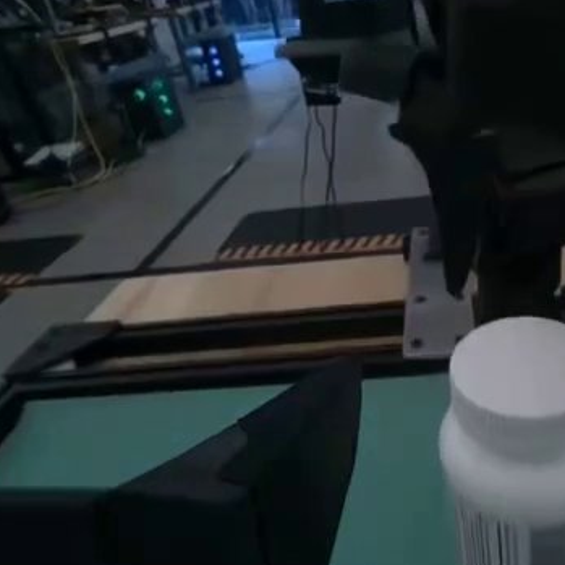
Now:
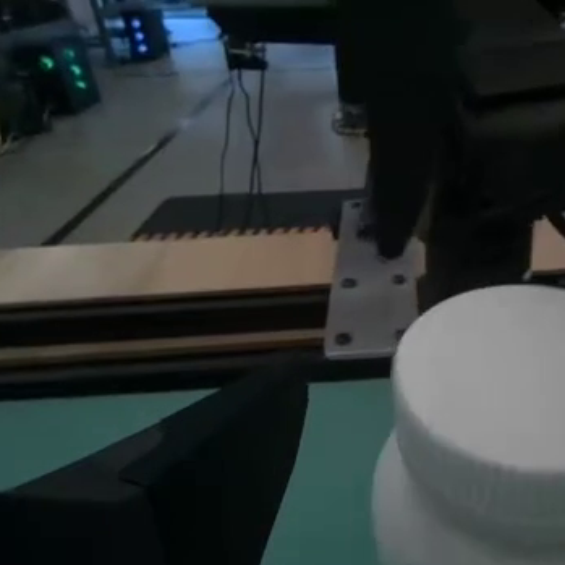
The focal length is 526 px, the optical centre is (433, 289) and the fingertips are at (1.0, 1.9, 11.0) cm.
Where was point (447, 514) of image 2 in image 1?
[483, 441]
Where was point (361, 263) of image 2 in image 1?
[429, 282]
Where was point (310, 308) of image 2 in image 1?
[391, 319]
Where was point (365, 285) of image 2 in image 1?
[432, 301]
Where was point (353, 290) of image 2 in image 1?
[423, 305]
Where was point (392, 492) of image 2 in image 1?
[454, 434]
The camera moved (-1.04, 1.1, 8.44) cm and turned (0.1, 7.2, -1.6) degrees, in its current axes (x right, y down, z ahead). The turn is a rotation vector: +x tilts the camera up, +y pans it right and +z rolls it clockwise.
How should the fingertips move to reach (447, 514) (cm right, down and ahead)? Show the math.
Match in image 1: (483, 441)
Lens distortion: small
Corrected for the turn = (483, 441) rotated by (-0.1, -7.2, 1.6) degrees = (413, 442)
Disparity in y = 442 − 514 = -72 px
Pixels from centre = 442 − 289 = 153 px
Depth = (focal length × move down − pixels from centre × move ahead) / disparity = (526 × 1.1 − 153 × 8.44) / (-72) = (578.6 − 1291.32) / (-72) = -712.72 / (-72) = 9.9 cm
Right of the camera = (x − centre x) × depth / focal length = (447 − 433) × 9.9 / 526 = 0.3 cm
Down from the camera = (y − centre y) × depth / focal length = (514 − 289) × 9.9 / 526 = 4.2 cm
Offset = (right, down, depth) − fingertips = (0.3, 4.2, 9.9) − (1.0, 1.9, 11.0) = (-0.7, 2.3, -1.1) cm
Is that point where the fingertips would close? no
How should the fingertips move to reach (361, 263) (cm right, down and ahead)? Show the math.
Match in image 1: (429, 282)
Lens distortion: small
Corrected for the turn = (429, 282) rotated by (-0.1, -7.2, 1.6) degrees = (363, 282)
Disparity in y = 282 − 263 = 19 px
Pixels from centre = 282 − 289 = -7 px
Depth = (focal length × move down − pixels from centre × move ahead) / disparity = (526 × 1.1 − (-7) × 8.44) / 19 = (578.6 − (-59.08)) / 19 = 637.68 / 19 = 33.6 cm
Right of the camera = (x − centre x) × depth / focal length = (361 − 433) × 33.6 / 526 = -4.6 cm
Down from the camera = (y − centre y) × depth / focal length = (263 − 289) × 33.6 / 526 = -1.7 cm
Offset = (right, down, depth) − fingertips = (-4.6, -1.7, 33.6) − (1.0, 1.9, 11.0) = (-5.6, -3.6, 22.6) cm
Is that point where the fingertips would close? no
